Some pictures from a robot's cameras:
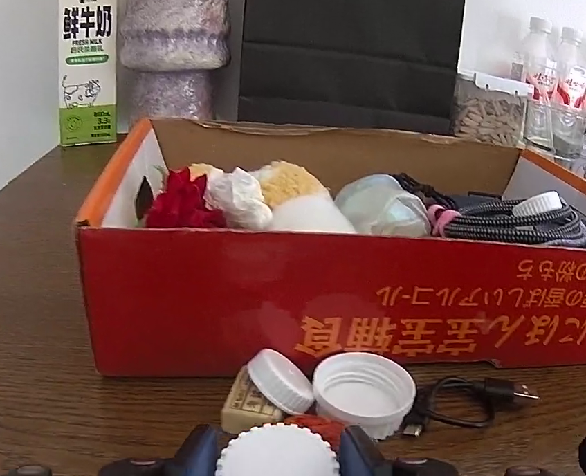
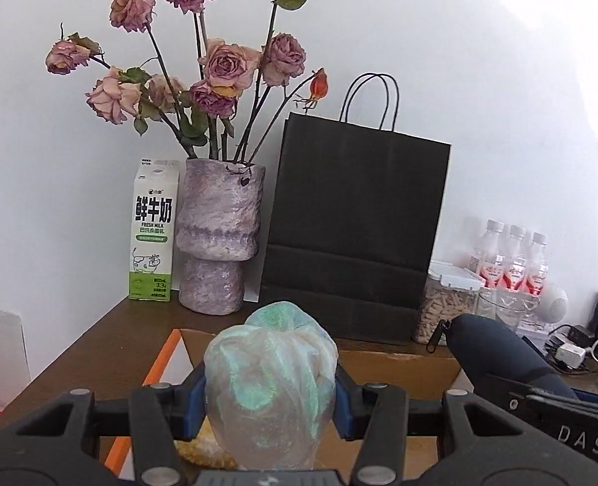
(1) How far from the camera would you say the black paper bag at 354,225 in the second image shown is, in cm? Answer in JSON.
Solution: {"value_cm": 54.6}
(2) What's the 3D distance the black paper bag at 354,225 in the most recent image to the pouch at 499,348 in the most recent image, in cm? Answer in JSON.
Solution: {"value_cm": 37.4}
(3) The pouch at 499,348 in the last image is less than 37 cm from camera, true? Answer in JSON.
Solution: {"value": true}
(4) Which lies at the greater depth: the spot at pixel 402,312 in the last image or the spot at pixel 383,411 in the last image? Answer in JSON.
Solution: {"value": "spot at pixel 402,312 in the last image"}
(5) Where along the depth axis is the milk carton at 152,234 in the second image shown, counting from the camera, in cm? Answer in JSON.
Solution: {"value_cm": 55.5}
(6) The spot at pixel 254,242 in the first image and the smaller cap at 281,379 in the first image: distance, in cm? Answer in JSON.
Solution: {"value_cm": 5.2}
